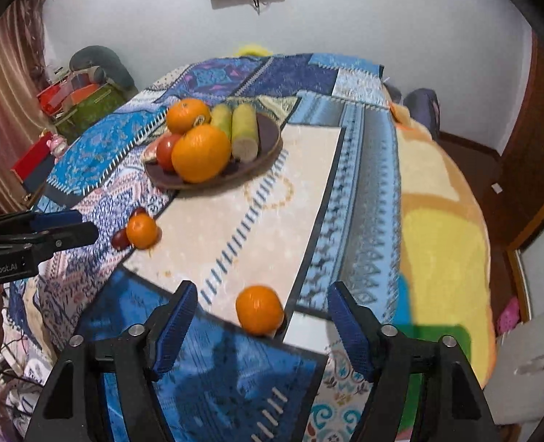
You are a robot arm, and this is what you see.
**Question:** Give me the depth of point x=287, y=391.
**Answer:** Roughly 12.2 cm.

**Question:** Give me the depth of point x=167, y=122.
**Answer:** Roughly 26.5 cm.

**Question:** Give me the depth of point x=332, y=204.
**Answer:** Roughly 22.4 cm.

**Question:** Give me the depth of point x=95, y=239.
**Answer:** Roughly 13.7 cm.

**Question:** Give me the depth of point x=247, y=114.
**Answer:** Roughly 28.4 cm.

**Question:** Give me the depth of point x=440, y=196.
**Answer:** Roughly 22.1 cm.

